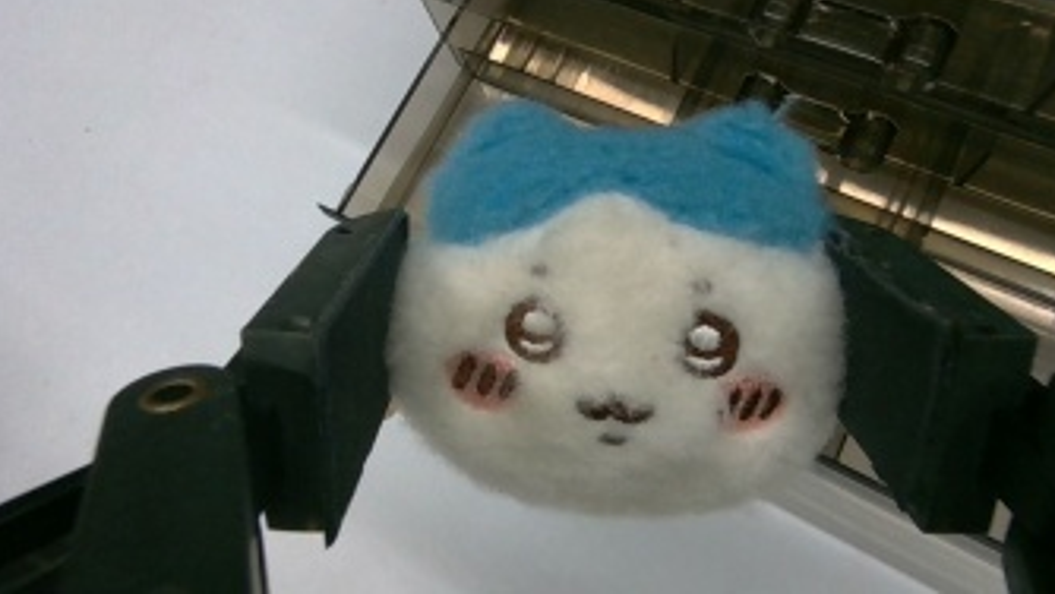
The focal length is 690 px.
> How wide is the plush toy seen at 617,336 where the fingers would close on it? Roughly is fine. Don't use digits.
five centimetres
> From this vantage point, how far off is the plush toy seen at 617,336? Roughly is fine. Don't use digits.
seven centimetres
